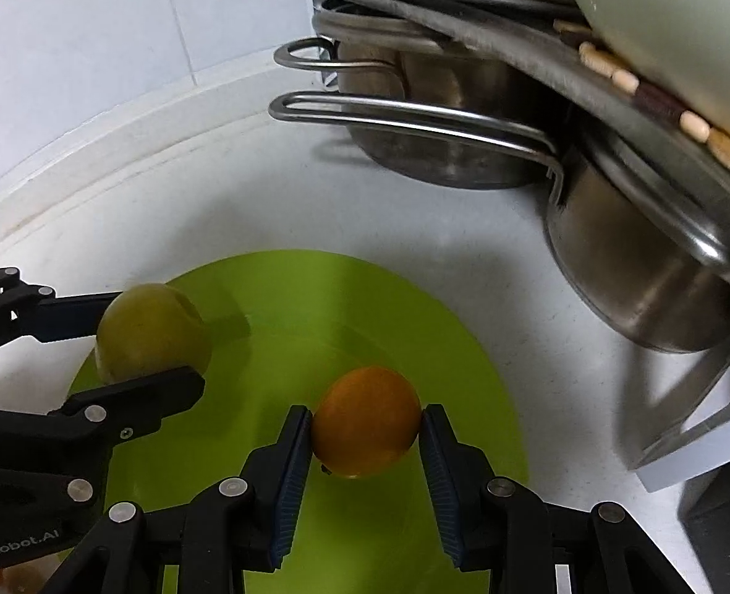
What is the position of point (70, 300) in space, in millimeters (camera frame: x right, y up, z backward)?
(-120, 0, -122)

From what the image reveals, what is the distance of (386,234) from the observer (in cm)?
22.7

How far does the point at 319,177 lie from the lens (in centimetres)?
26.6

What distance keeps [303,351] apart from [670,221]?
171mm

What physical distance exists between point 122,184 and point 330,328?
26.8 centimetres

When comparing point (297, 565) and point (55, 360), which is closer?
point (297, 565)

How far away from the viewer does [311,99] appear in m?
0.196

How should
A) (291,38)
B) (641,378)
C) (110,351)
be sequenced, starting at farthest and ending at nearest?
(291,38) > (641,378) > (110,351)

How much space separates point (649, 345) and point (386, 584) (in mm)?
178

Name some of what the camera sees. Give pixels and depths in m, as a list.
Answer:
- pear (151,333): 0.122 m

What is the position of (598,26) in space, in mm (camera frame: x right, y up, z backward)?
(77, 91, -85)

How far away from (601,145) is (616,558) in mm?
161

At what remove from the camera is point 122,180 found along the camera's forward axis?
298mm

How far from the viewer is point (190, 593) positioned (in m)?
0.042

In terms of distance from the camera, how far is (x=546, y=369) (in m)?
0.169

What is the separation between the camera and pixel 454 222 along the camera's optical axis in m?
0.230

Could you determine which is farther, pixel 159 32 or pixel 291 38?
pixel 291 38

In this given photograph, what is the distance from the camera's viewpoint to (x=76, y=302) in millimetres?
124
